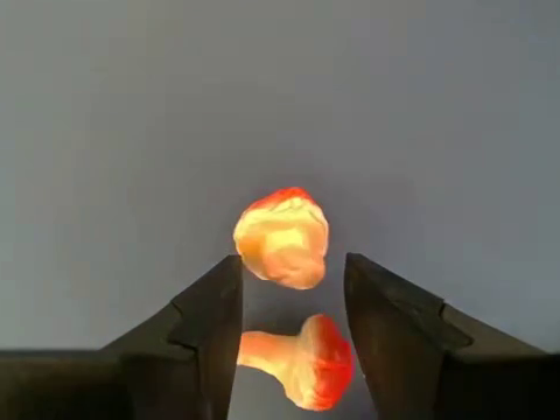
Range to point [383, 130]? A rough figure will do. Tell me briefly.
Point [383, 130] appears at a camera distance of 118 millimetres.

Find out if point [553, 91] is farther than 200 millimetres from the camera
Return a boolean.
False

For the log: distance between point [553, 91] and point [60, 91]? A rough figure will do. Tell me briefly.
The distance from point [553, 91] to point [60, 91] is 150 millimetres.

